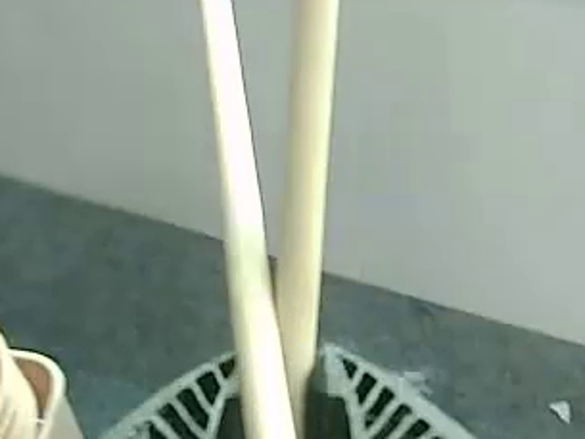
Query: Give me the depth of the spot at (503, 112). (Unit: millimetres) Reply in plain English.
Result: The distance from the camera to the spot at (503, 112) comes out to 398 mm.
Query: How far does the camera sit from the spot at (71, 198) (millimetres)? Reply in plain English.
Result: The spot at (71, 198) has a depth from the camera of 618 mm.
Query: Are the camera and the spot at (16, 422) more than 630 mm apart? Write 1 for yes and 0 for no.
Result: 0
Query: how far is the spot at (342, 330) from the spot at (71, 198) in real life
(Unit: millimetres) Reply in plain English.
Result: The actual distance between the spot at (71, 198) and the spot at (342, 330) is close to 232 mm.
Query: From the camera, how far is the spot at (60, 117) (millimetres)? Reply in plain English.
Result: The range from the camera to the spot at (60, 117) is 565 mm.
